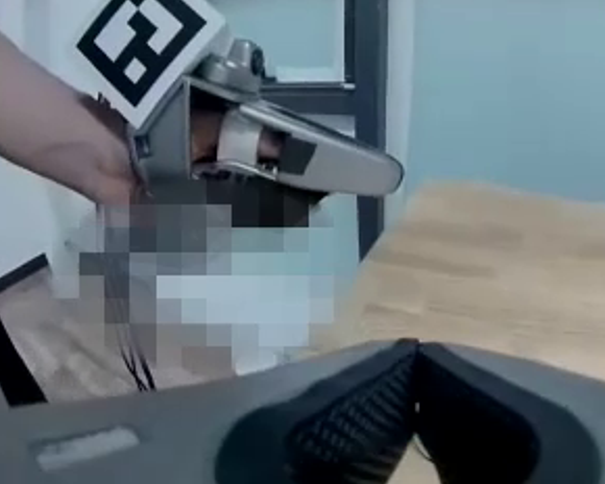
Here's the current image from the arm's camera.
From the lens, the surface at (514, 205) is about 48.4 cm away.
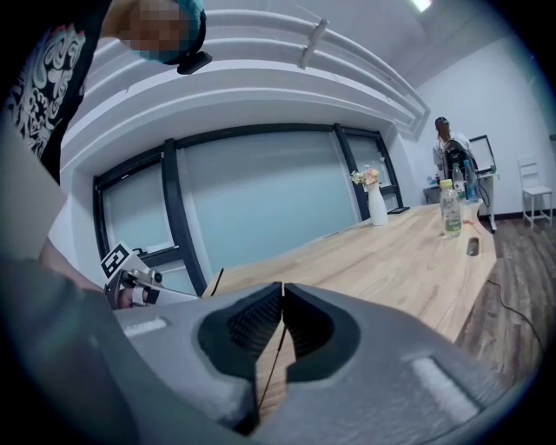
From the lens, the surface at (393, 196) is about 160.7 cm away.
